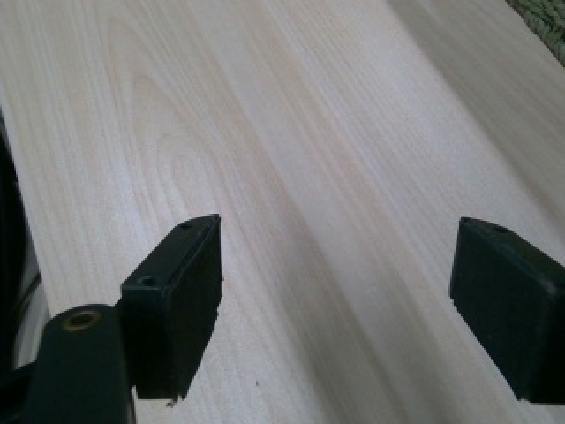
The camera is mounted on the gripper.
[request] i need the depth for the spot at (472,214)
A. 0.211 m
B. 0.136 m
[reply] B.
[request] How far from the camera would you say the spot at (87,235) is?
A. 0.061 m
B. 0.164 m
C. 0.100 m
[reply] B.
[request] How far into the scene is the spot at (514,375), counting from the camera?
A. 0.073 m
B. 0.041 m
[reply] A.
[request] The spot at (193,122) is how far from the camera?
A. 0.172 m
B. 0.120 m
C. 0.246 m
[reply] A.
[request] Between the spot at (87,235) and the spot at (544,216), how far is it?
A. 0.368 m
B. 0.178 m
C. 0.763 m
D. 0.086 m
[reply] B.
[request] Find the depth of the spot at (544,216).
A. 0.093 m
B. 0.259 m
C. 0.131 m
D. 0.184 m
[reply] C.
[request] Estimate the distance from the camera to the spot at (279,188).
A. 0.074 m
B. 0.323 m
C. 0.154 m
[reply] C.
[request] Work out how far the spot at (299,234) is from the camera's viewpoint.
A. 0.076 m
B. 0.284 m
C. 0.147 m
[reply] C.
